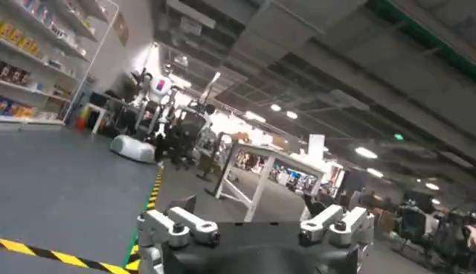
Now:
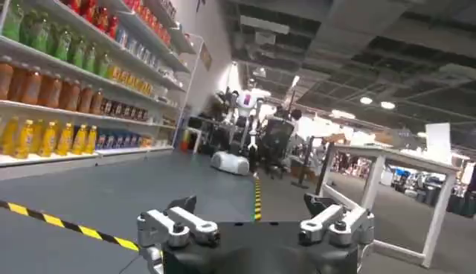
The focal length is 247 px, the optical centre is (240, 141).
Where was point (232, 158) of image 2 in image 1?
[136, 144]
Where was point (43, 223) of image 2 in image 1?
out of view
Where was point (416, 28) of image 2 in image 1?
[319, 53]
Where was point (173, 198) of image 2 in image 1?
[48, 180]
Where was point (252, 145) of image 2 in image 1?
[160, 133]
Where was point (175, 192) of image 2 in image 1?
[53, 173]
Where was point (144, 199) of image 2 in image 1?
[3, 178]
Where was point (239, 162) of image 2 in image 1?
[144, 149]
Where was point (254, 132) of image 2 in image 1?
[164, 119]
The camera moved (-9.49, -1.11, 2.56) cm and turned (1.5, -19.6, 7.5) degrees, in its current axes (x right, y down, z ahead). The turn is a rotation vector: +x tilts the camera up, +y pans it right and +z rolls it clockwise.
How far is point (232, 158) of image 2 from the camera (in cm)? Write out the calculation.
Same point in image 1: (136, 144)
Lens distortion: small
Corrected for the turn = (136, 144) rotated by (-1.5, 19.6, -7.5) degrees = (227, 157)
Parallax in x = 227 − 232 = -5 px, too small to triangulate
Depth by eye ≈ 422.5 cm
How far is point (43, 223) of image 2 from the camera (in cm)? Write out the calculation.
Same point in image 1: out of view, so can't triangulate
Depth by eye ≈ 110.7 cm
